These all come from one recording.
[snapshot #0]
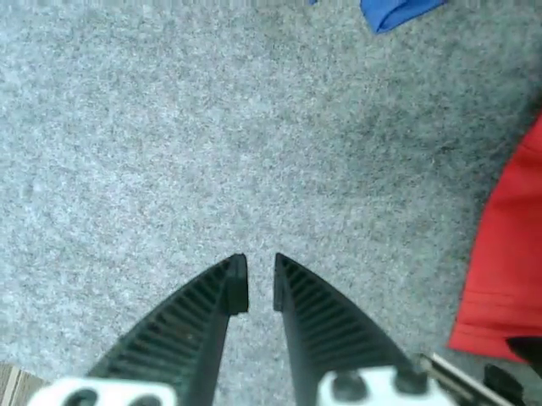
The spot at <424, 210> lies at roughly 20 cm from the camera.
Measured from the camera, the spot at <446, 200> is 20 cm away.
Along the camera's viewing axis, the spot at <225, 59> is 18 cm out.
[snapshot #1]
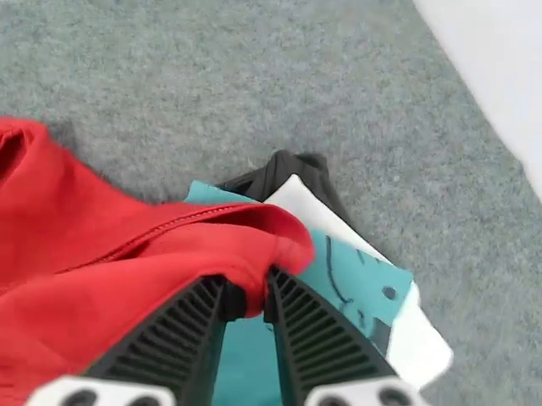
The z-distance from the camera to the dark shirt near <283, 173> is 30 cm.
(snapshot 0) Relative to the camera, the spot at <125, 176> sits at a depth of 20 cm.
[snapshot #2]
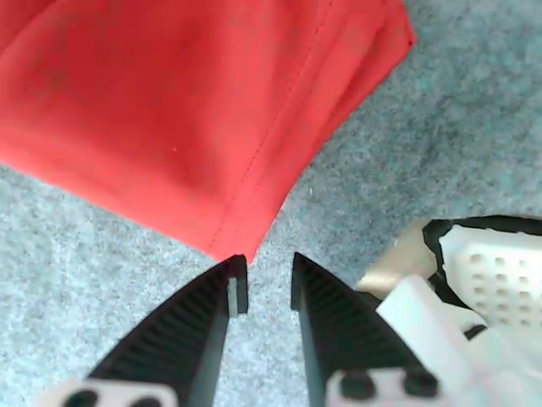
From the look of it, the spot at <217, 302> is 11 cm from the camera.
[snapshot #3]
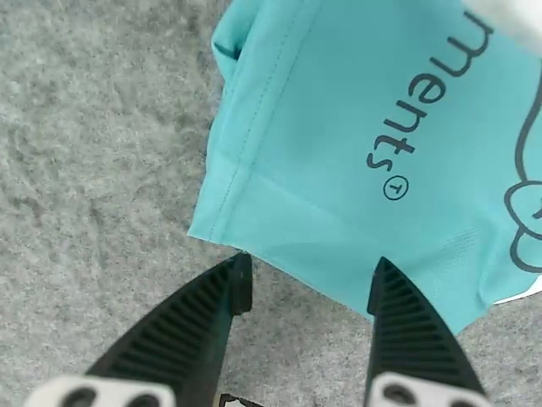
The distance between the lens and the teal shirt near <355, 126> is 15 cm.
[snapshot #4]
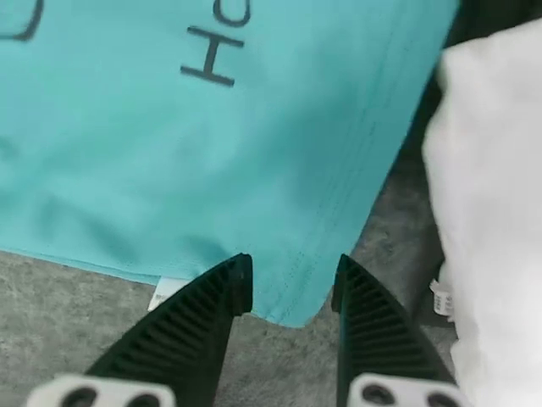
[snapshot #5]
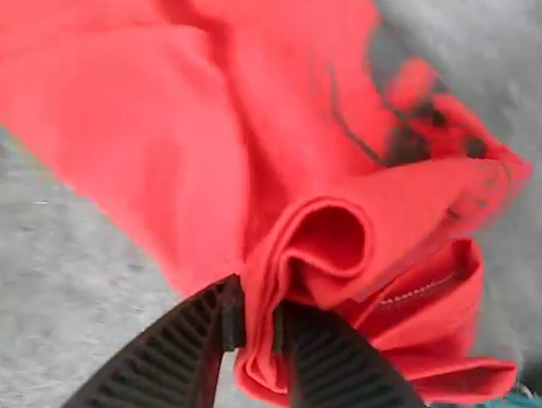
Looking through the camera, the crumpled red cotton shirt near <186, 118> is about 20 cm away.
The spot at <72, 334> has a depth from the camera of 24 cm.
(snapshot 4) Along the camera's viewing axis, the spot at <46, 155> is 15 cm out.
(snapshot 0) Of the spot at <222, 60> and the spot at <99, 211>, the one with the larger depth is the spot at <99, 211>.
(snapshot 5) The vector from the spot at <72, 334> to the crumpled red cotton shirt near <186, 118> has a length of 13 cm.
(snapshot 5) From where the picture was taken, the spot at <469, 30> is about 19 cm away.
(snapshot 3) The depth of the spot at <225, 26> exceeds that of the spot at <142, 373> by 6 cm.
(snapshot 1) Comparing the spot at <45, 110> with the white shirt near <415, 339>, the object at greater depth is the spot at <45, 110>.
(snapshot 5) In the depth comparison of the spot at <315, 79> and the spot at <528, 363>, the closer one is the spot at <315, 79>.
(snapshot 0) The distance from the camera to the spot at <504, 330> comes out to 21 cm.
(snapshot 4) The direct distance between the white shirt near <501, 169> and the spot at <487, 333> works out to 6 cm.
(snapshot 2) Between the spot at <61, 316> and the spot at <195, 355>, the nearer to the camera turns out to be the spot at <195, 355>.
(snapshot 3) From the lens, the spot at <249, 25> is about 14 cm away.
